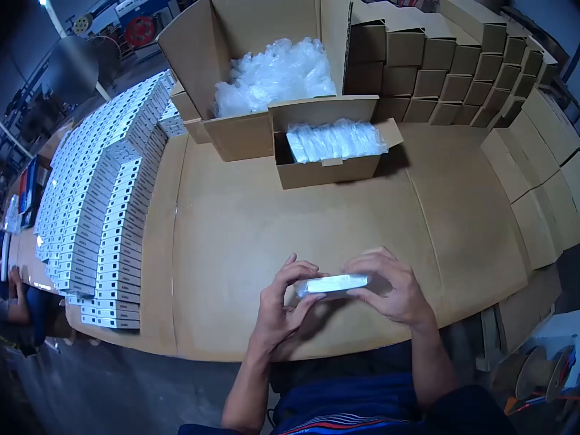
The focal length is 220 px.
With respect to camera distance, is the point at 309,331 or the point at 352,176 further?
the point at 352,176

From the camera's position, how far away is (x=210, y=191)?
1.764 feet

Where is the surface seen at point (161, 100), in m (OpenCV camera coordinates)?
(-0.407, -0.360, 0.543)

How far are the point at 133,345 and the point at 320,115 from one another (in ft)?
2.298

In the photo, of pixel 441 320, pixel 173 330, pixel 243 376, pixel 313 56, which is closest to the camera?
pixel 243 376

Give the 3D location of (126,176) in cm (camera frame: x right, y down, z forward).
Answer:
(-45.6, -11.3, 48.9)

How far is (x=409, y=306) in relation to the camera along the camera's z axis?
252 mm

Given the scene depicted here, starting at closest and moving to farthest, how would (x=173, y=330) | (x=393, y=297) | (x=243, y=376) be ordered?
(x=393, y=297), (x=243, y=376), (x=173, y=330)

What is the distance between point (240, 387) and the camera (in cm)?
29.9

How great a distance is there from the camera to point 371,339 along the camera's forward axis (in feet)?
1.217

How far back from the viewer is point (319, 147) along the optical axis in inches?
16.82

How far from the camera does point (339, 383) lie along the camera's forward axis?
1.231 ft

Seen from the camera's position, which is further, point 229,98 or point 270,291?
point 229,98

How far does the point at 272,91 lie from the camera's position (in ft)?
1.436

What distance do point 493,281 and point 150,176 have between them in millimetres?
967

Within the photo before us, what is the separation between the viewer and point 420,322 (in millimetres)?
256

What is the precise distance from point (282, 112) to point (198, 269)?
1.260ft

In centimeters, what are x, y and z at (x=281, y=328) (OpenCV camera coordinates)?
(-1.4, 15.9, 29.4)

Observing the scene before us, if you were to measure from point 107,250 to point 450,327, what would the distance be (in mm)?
1551

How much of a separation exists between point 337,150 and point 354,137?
0.050m

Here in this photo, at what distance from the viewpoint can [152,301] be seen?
0.440 metres

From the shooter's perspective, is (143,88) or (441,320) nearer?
(441,320)

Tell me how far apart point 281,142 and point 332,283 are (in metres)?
0.319
